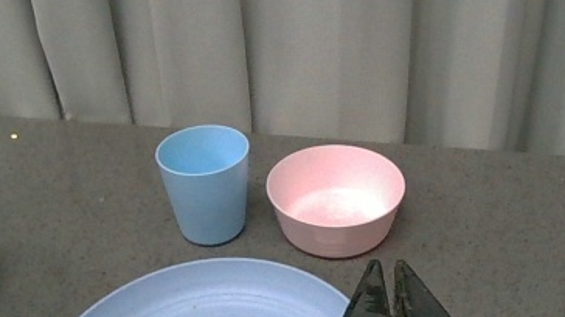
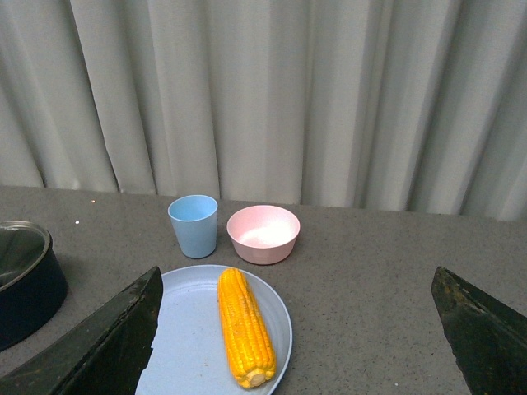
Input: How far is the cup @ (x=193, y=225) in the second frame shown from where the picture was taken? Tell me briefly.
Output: Its depth is about 49.0 cm.
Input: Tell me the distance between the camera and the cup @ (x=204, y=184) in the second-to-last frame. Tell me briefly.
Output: 48.7 cm from the camera.
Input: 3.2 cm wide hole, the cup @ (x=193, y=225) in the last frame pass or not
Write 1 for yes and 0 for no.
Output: 0
